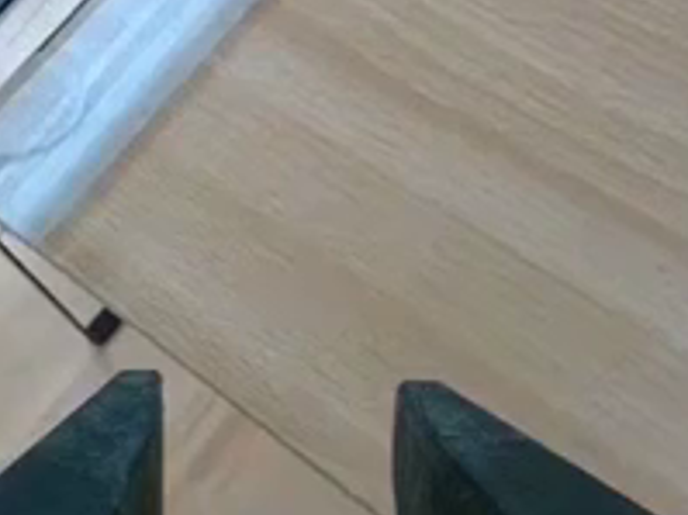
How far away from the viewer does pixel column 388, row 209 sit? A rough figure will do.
about 30 centimetres

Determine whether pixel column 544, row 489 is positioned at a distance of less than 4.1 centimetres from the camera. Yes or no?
no

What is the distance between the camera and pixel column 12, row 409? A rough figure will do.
about 46 centimetres

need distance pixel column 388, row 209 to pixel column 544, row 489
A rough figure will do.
about 22 centimetres

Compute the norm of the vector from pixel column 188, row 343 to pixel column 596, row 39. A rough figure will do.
about 14 centimetres

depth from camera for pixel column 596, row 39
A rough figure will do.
about 32 centimetres

